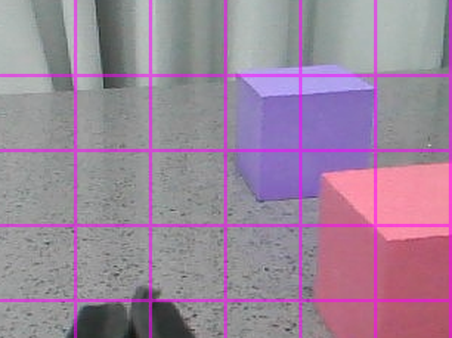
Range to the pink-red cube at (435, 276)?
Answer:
roughly 8.9 inches
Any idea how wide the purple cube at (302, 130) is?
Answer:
roughly 3.0 inches
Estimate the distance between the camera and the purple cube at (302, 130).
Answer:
roughly 15.1 inches
